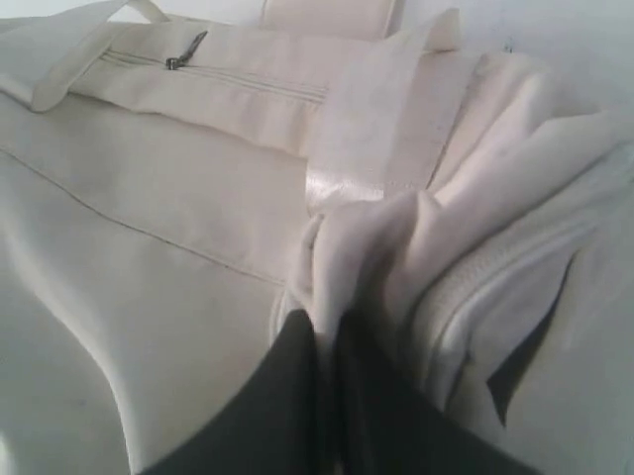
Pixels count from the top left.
**What's the camera's distance to the strap near (80, 50)?
(A) 33.9 cm
(B) 18.1 cm**
(A) 33.9 cm

**Is the separation between the side pocket zipper near (189, 51) and the camera under 10 cm?
(A) No
(B) Yes**
(A) No

**Hey, which is nearer the camera, point (229, 142) or point (278, 393)?
(A) point (278, 393)
(B) point (229, 142)**
(A) point (278, 393)

**So how far away from us is point (476, 14) in this picture?
(A) 21.2 cm
(B) 31.7 cm
(C) 47.2 cm**
(B) 31.7 cm

**What distance separates the side pocket zipper near (189, 51) from the strap near (80, 50)?
(A) 8.1 cm
(B) 73.3 cm
(C) 35.2 cm
(D) 16.9 cm**
(A) 8.1 cm

**Work out whether point (276, 368) or point (218, 163) is the more distant one.
(A) point (218, 163)
(B) point (276, 368)**
(A) point (218, 163)

